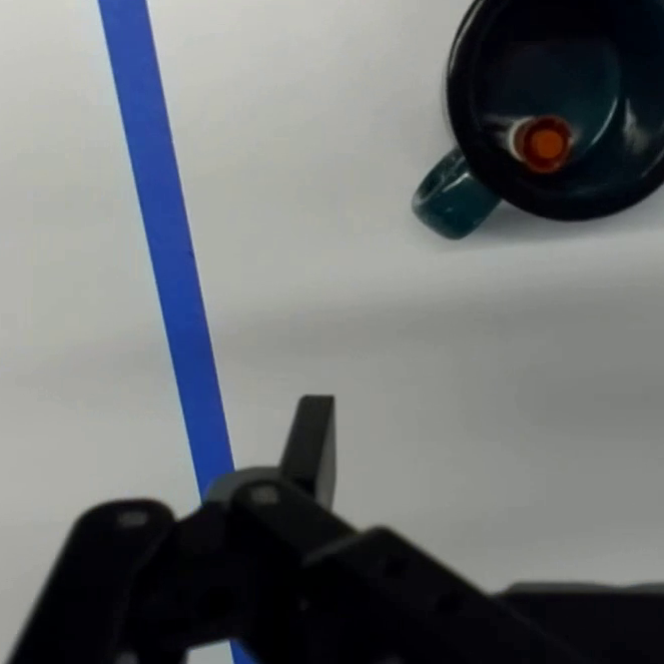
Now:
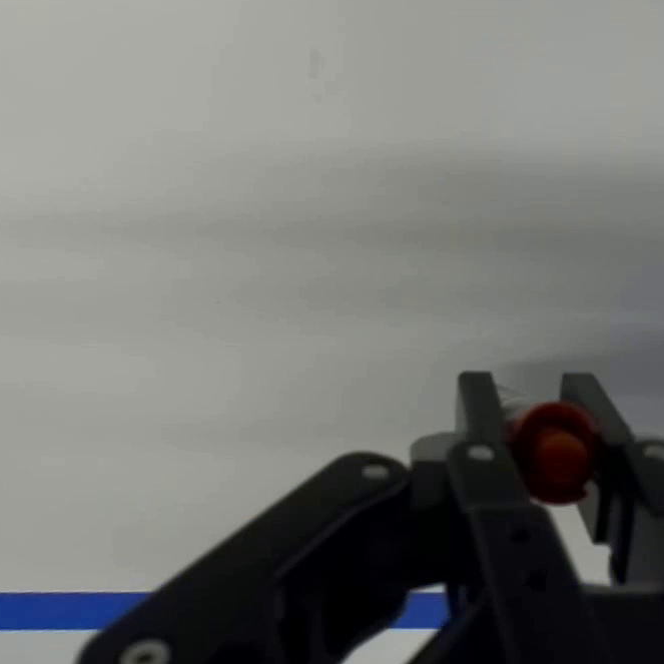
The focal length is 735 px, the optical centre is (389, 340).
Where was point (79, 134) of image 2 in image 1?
[371, 378]
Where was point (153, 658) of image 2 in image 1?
on the gripper
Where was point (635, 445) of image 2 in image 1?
on the gripper
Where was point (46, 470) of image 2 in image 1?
hidden
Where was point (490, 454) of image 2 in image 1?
on the gripper
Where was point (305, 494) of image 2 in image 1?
on the gripper
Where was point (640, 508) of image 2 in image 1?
on the gripper
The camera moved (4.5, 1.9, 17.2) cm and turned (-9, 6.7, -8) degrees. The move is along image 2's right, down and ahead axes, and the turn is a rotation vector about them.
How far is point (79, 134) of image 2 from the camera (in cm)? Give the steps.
Match in image 1: (371, 378)
Lens distortion: small
Corrected for the turn = (371, 378) rotated by (9, -6.7, 8) degrees = (287, 253)
Disparity in x = 287 - 79 = 208 px
Pixels from centre = 287 - 389 = -102 px
Depth = (focal length × move right - pixels from centre × move ahead) / disparity = (735 × 4.5 - (-102) × 17.2) / 208 = (3307.5 - (-1754.4)) / 208 = 5061.9 / 208 = 24.3 cm
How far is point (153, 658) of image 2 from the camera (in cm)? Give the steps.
Match in image 1: it moves with the camera, so can't triangulate
Estimated depth ≈ 8.2 cm
